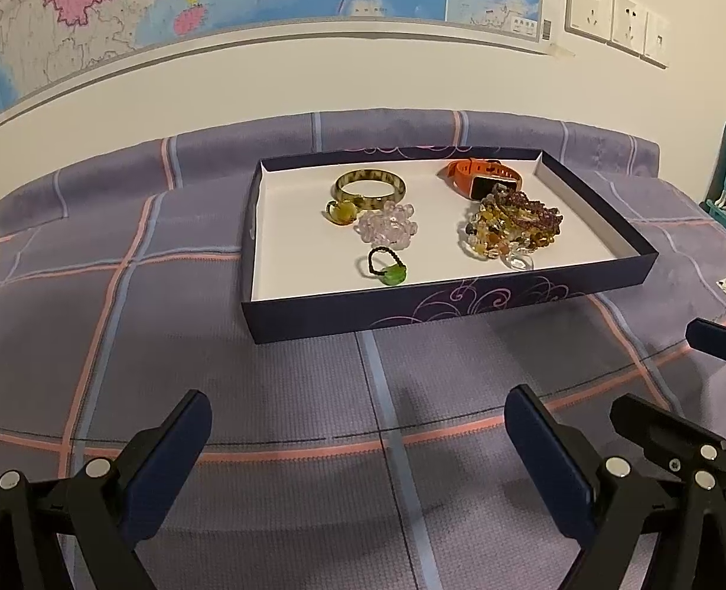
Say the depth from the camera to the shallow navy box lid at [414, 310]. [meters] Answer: 0.197 meters
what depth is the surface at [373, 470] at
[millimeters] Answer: 144 millimeters
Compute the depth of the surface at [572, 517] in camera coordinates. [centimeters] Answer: 6.2 centimeters
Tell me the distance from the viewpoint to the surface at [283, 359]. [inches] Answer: 7.4 inches
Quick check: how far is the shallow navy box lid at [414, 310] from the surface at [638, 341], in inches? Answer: 6.3 inches
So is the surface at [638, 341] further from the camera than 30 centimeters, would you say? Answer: No
